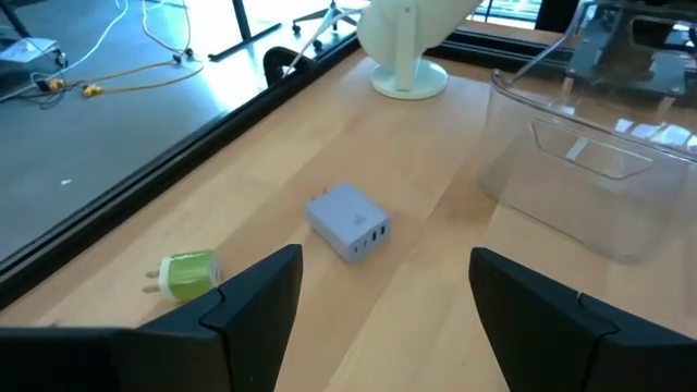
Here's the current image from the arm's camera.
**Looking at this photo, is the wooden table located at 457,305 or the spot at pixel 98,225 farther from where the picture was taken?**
the spot at pixel 98,225

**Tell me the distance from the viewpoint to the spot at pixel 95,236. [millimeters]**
roughly 305 mm

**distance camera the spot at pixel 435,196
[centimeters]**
roughly 33.0 cm

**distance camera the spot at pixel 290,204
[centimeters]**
roughly 33.0 cm

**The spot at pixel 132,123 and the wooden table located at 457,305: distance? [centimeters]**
roughly 226.2 cm

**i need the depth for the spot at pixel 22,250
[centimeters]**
roughly 28.1 cm

